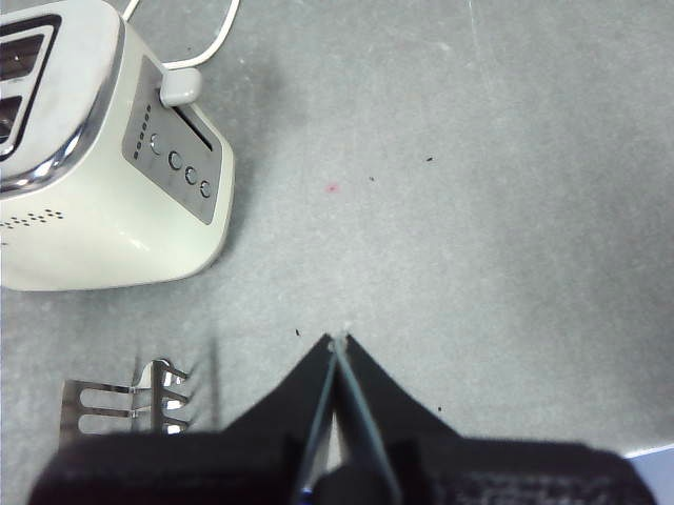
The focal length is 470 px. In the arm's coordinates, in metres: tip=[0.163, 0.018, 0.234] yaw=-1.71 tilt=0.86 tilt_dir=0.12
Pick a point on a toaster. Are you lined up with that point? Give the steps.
Toaster: pixel (118, 168)
Going straight down, the gripper lands at: (434, 424)
Gap right in the picture: about -0.166 m
Gap up in the picture: about 0.137 m
Picture right, in the arm's axes = (cos(yaw), sin(yaw)) = (cos(-1.71), sin(-1.71)) = (-0.139, -0.990)
Picture up, in the arm's axes = (-sin(yaw), cos(yaw)) = (0.990, -0.139)
Move = gap right * picture right + gap up * picture up = -0.166 * (-0.139, -0.990) + 0.137 * (0.990, -0.139) = (0.159, 0.145) m
Goal = tip + move = (0.163, 0.018) + (0.159, 0.145) = (0.322, 0.163) m
Length of the move = sqrt(0.159^2 + 0.145^2) = 0.215 m
Lined up (within 0.02 m)? 0.215 >= 0.02, so no
